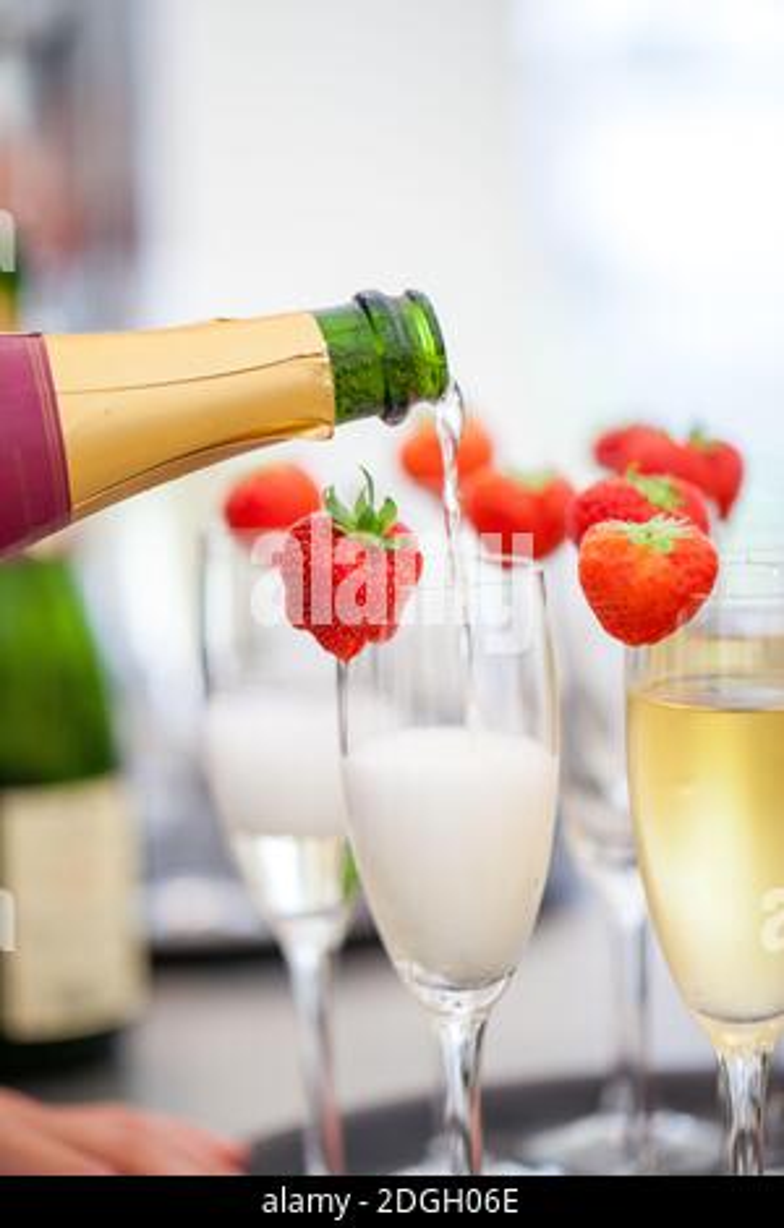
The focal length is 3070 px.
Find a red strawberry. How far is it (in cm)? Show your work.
Position in the image: (348, 573)
Edges: (333, 654), (369, 476)
Size in pixels = sqrt((369 - 333)^2 + (654 - 476)^2) = 182 px
True size: about 4.3 cm
Depth = focal length * true size / size in pixels = 3070 * 4.3 / 182 = 72.5 cm
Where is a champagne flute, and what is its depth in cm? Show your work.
Position in the image: (280, 795)
Edges: (228, 534), (338, 1171)
Size in pixels = sqrt((338 - 228)^2 + (1171 - 534)^2) = 646 px
True size: about 18.6 cm
Depth = focal length * true size / size in pixels = 3070 * 18.6 / 646 = 88.4 cm
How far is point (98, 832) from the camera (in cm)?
100.5
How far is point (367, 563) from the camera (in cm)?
71.9
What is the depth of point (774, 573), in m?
0.717
